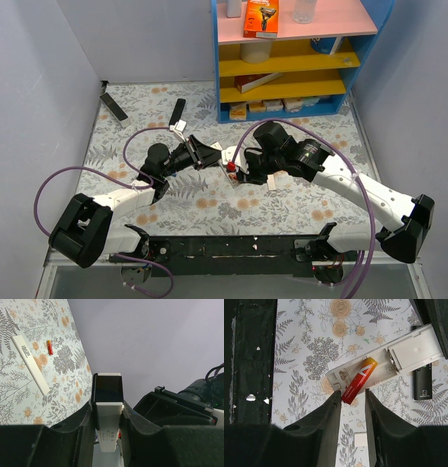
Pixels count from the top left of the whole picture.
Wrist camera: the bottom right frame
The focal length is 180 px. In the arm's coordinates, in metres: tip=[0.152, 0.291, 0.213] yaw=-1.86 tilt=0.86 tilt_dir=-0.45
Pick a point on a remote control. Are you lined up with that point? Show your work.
Remote control: at (413, 349)
Spot straight below the gripper: (352, 394)
Gap right in the picture ≈ 0.047 m
Gap up in the picture ≈ 0.037 m
Picture right, in the arm's axes = (cos(yaw), sin(yaw)) = (cos(-1.86), sin(-1.86)) = (-0.285, -0.958)
Picture up, in the arm's axes = (-sin(yaw), cos(yaw)) = (0.958, -0.285)
Move = gap right * picture right + gap up * picture up = 0.047 * (-0.285, -0.958) + 0.037 * (0.958, -0.285) = (0.022, -0.056) m
Target = tip + move = (0.152, 0.291) + (0.022, -0.056) = (0.174, 0.235) m
Distance to move = sqrt(0.022^2 + (-0.056)^2) = 0.060 m
Lined up (within 0.02 m)? 0.060 >= 0.02, so no
